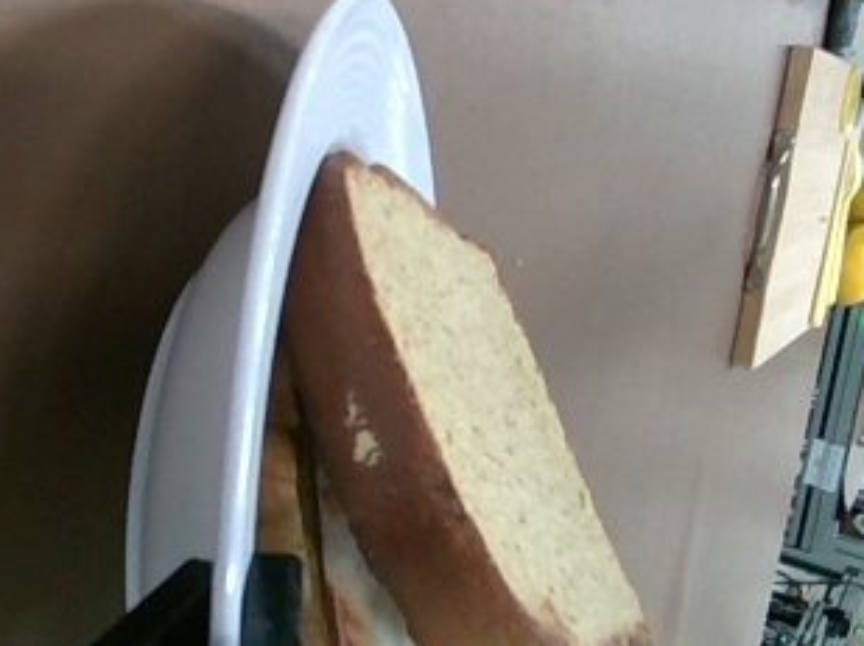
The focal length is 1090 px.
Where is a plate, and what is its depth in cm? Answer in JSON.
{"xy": [356, 90], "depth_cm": 19.1}
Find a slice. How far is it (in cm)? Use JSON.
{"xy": [448, 468], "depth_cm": 15.9}
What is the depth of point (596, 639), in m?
0.18
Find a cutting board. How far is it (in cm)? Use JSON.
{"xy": [803, 205], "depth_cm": 84.0}
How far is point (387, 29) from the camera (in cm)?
20.0
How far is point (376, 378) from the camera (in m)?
0.16
